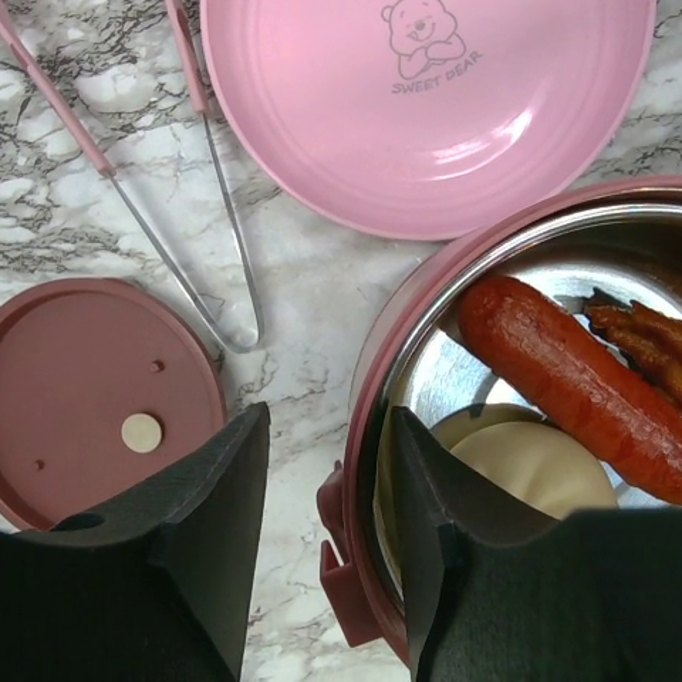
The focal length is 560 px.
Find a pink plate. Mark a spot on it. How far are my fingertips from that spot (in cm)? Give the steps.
Where the fingertips would meet: at (329, 418), depth ≈ 14.9 cm
Pink plate: at (417, 120), depth ≈ 27.1 cm
Ahead = object depth - fingertip depth = 27.1 - 14.9 = 12.2 cm
Right of the fingertips ≈ 3.7 cm
Down from the fingertips ≈ -13.0 cm
Total distance = √(ahead² + right² + down²) = √(12.2² + 3.7² + (-13.0)²) = 18.2 cm
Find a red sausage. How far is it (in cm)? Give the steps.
Location: (515, 330)
Edge pixels: (564, 431), (620, 364)
Size in pixels = √((620 - 564)² + (431 - 364)²) = 87 px
True size ≈ 2.5 cm
Distance from the camera = focal length · true size / size in pixels = 560 · 2.5 / 87 = 16.1 cm
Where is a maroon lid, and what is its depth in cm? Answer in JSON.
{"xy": [80, 358], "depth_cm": 28.8}
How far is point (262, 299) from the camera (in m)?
0.288
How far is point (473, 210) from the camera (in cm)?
26.5
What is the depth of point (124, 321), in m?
0.283
